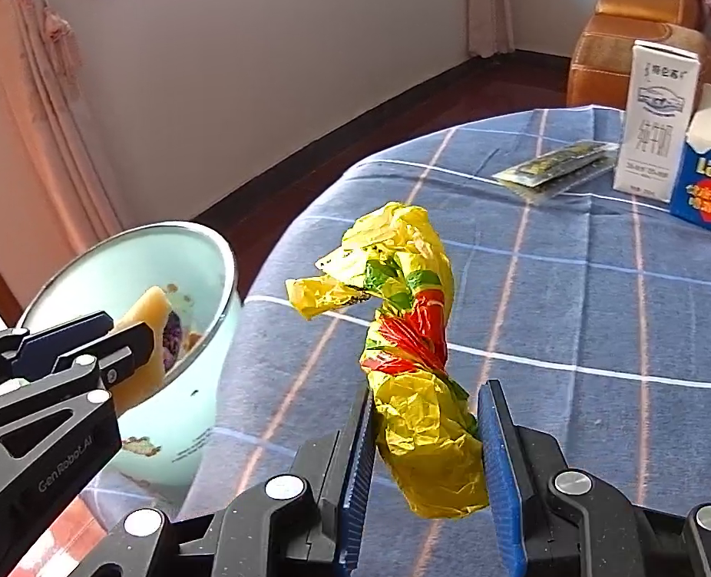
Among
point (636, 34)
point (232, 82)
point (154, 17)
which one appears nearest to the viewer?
point (636, 34)

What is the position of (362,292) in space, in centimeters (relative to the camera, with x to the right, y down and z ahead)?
(0.2, 0.1, 15.7)

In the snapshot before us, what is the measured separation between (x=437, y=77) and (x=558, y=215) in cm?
209.9

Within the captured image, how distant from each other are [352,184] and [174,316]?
0.792 ft

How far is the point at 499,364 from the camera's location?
24.9cm

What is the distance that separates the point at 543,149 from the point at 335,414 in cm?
32.8

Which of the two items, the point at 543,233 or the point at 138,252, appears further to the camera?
the point at 138,252

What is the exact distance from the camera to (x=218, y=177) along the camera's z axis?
1.45 meters

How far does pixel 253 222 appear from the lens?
157.1 centimetres

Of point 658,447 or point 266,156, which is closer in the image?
point 658,447

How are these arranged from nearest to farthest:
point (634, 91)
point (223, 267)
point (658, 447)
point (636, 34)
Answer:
1. point (658, 447)
2. point (634, 91)
3. point (223, 267)
4. point (636, 34)

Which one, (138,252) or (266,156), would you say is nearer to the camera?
(138,252)

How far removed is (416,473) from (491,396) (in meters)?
0.03

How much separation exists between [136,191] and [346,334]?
1.18 m

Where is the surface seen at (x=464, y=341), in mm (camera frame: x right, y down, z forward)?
(62, 31, 265)

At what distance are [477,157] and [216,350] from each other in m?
0.28

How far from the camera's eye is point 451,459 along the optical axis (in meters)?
0.10

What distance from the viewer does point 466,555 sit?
0.17 m

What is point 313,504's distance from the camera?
0.256 feet

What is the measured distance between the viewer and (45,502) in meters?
0.09

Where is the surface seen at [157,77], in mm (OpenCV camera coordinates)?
(-566, -570, 1140)

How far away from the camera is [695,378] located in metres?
0.21

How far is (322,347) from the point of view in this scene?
0.27m
